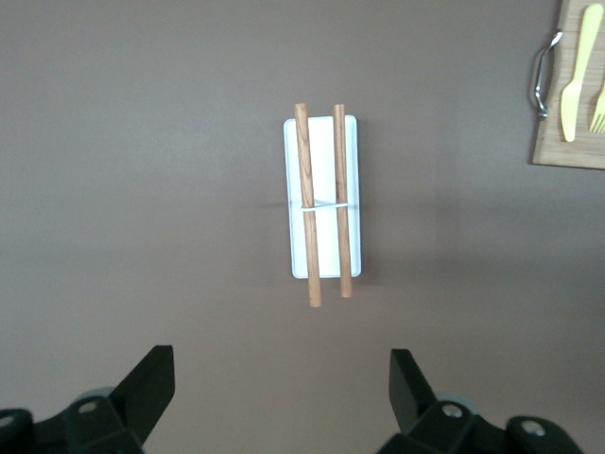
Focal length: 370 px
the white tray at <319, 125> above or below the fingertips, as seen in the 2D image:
above
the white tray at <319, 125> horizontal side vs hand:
right
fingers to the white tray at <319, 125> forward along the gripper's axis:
39.2cm
